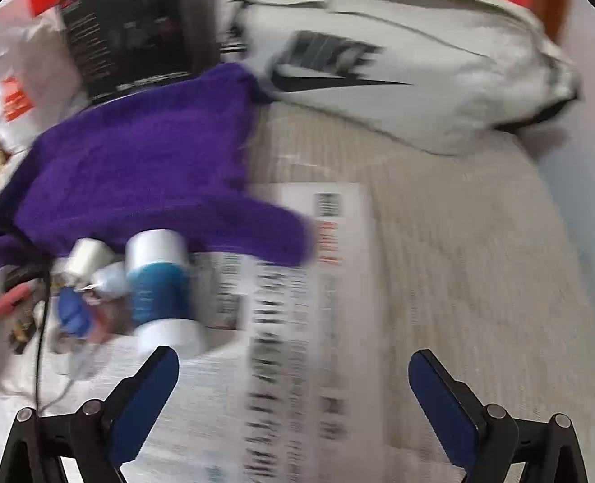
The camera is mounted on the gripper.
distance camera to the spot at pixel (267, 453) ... 11.1cm.
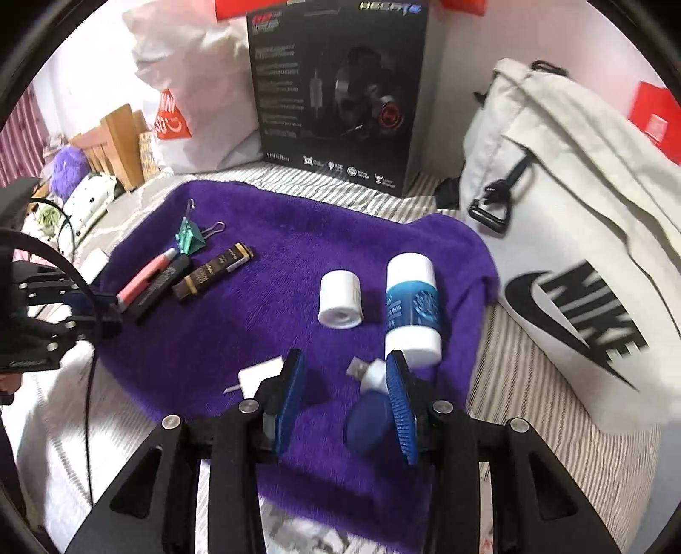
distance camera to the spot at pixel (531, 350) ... 18.0cm.
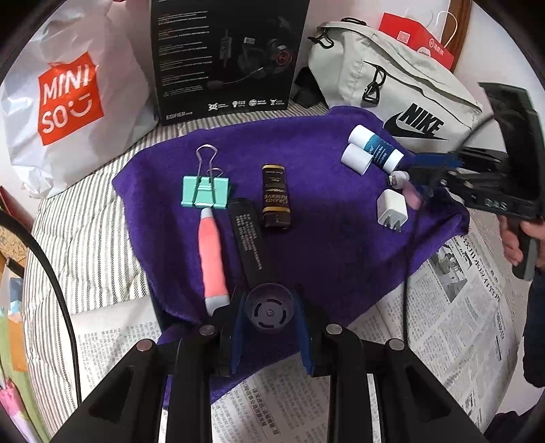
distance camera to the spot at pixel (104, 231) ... 16.0cm.
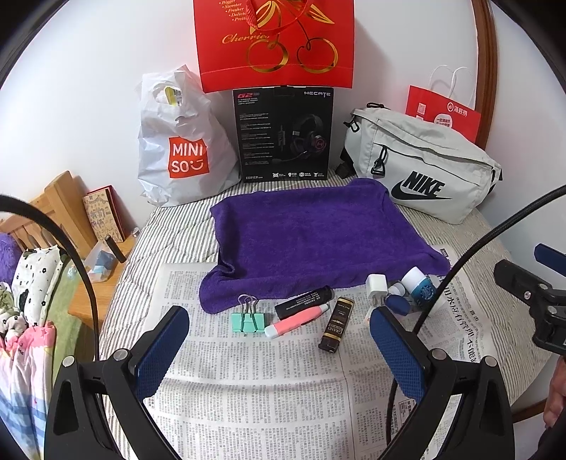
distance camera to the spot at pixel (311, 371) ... 22.1cm.
